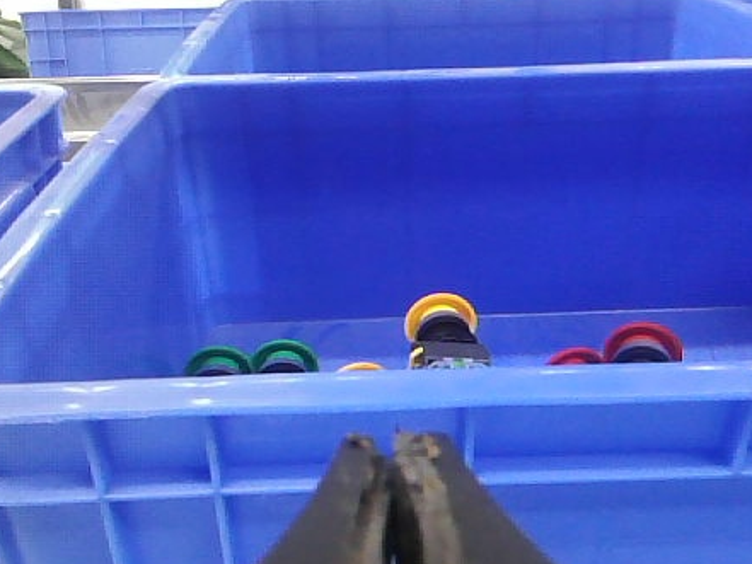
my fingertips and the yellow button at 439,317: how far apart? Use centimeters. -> about 31.7 cm
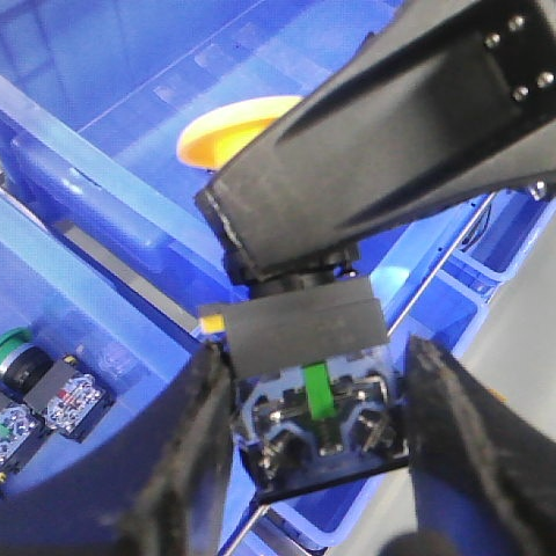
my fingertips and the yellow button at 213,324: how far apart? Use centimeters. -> about 2.8 cm
